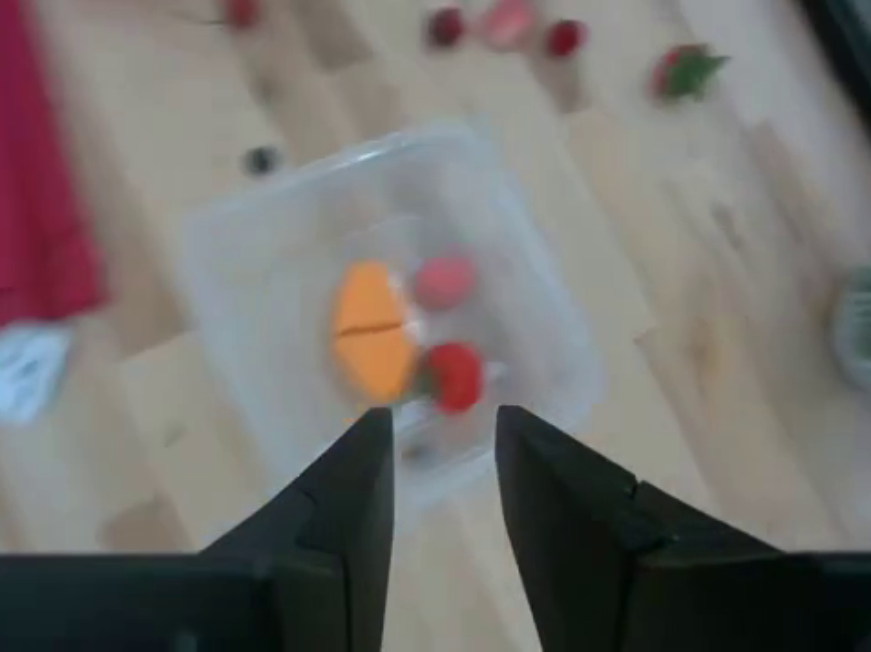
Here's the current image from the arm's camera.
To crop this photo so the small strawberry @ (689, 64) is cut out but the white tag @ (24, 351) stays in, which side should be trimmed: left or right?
right
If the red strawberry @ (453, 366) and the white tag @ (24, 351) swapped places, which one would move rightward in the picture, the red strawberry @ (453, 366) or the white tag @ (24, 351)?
the white tag
